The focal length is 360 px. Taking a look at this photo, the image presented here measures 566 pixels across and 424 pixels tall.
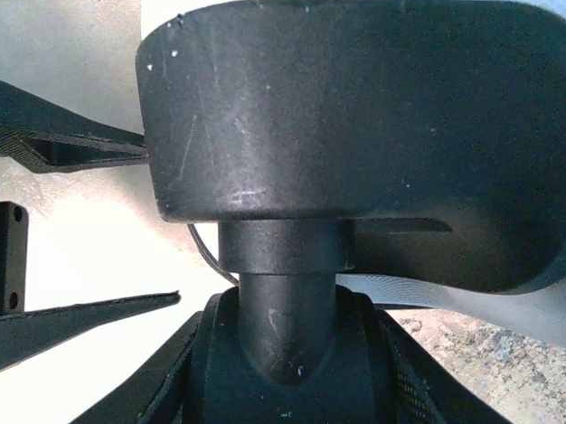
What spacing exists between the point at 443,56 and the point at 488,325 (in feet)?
1.044

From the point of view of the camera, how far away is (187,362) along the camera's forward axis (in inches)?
2.85

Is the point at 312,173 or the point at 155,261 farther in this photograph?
the point at 155,261

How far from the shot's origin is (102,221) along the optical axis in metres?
0.269

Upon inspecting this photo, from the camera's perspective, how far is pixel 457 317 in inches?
11.99

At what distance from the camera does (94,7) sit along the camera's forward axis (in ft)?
0.850

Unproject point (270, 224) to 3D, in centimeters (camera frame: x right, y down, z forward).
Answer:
(-0.2, 0.2, 6.6)

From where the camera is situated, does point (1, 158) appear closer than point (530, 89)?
No

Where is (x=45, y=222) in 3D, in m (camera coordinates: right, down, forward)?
(-0.178, 0.008, 0.265)

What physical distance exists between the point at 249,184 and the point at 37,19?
29.5 cm

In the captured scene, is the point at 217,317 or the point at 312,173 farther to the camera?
the point at 217,317

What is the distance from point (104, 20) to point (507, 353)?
431 millimetres

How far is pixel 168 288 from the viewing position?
0.910ft

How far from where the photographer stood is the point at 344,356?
0.243 feet

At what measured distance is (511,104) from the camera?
0.060 m

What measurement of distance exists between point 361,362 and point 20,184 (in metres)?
0.288

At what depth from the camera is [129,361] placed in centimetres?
27.8

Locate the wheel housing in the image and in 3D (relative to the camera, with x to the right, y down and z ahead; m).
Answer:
(357,129), at (0.013, -0.014, 0.060)
